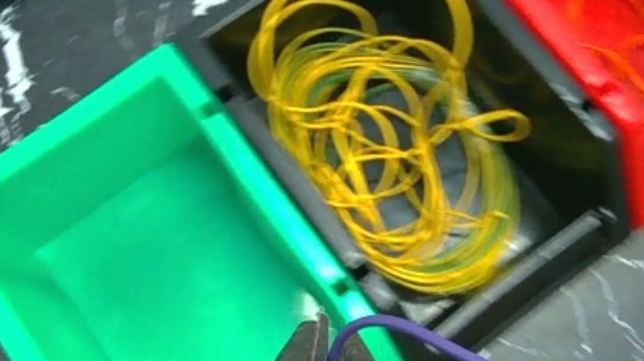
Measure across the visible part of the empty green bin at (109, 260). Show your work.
Real size ≈ 11.9 cm
Edges: (6, 354), (271, 176)
Size in the image = √((271 - 6)² + (354 - 176)²) = 319 px
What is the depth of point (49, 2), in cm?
36.7
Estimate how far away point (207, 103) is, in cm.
27.2
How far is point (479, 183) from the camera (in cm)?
33.7
